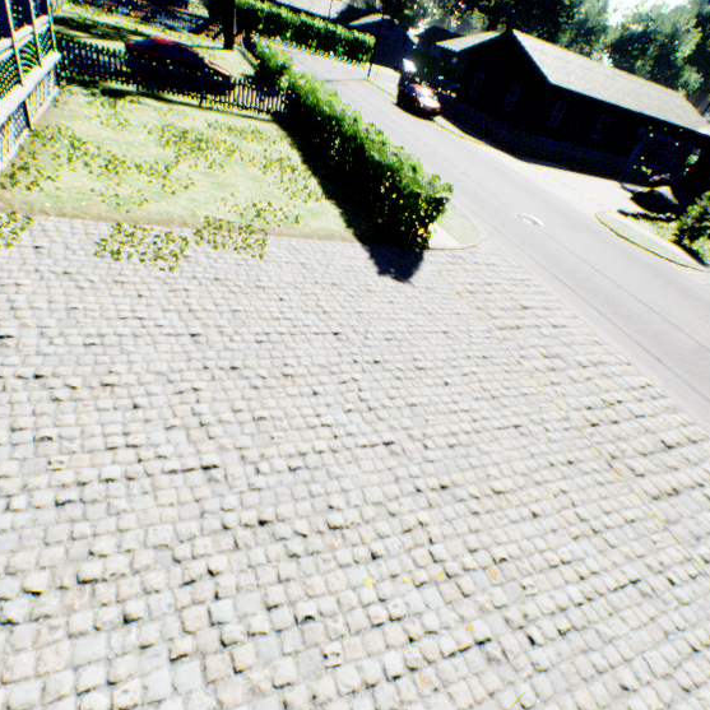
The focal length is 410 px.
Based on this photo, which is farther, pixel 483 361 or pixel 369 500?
pixel 483 361

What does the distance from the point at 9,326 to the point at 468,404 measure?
7169 mm

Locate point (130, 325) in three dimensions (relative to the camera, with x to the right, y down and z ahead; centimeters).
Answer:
(-356, -47, 633)

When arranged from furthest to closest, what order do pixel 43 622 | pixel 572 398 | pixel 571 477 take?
pixel 572 398 > pixel 571 477 > pixel 43 622

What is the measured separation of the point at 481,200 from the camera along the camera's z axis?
1748 cm

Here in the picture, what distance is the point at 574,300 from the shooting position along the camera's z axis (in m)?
11.8

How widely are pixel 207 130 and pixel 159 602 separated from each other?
15.8 meters

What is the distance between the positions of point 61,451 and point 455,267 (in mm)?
9832

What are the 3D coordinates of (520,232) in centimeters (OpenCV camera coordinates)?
(620, -462, 1544)

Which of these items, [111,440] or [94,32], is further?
[94,32]

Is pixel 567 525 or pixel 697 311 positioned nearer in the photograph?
pixel 567 525

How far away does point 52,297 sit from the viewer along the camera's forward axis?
632cm

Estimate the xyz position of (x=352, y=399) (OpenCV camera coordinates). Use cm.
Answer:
(-5, 70, 647)

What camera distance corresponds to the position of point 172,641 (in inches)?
142

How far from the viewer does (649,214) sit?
75.8 feet

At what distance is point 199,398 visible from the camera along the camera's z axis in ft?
18.6

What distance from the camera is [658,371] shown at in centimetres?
995

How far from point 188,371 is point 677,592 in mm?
7228

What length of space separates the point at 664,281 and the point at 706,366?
608cm

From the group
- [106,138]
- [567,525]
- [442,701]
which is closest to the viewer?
[442,701]

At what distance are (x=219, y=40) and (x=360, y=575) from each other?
141 feet

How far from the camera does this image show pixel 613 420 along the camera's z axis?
7.93 m

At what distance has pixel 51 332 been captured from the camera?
580 centimetres
